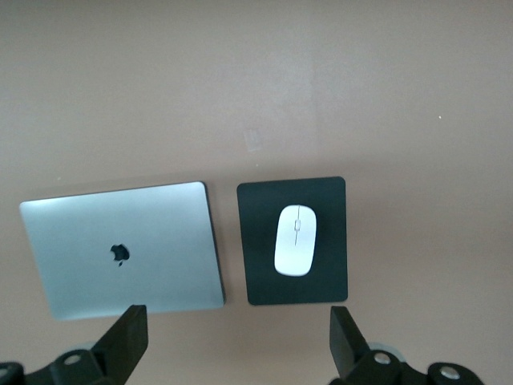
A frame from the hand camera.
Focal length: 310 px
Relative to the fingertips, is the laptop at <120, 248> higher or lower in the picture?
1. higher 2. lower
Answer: 1.
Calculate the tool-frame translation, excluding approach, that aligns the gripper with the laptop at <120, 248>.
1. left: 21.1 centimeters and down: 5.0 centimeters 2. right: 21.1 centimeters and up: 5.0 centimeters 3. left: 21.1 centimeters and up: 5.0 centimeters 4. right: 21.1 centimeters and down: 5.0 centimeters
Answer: 1.
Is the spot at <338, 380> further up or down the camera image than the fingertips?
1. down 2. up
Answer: 1.
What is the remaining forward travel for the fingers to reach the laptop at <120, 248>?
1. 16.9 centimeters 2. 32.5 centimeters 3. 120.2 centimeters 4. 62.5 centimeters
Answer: 2.
